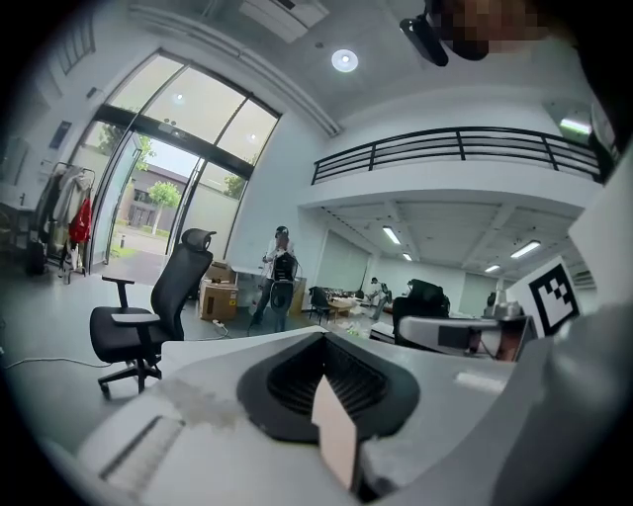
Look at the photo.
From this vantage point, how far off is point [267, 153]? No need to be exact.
Seen from the camera, point [267, 153] lies at a depth of 2.5 meters.
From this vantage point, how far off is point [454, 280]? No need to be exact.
Seen from the camera, point [454, 280] lies at a depth of 3.7 meters.
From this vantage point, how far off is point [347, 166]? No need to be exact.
Seen from the camera, point [347, 166] lies at a depth of 2.7 meters.
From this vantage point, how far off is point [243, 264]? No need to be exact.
Seen from the camera, point [243, 264] lies at a depth of 2.5 meters.
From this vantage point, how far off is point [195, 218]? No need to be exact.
Seen from the camera, point [195, 218] lies at a depth of 2.1 meters.
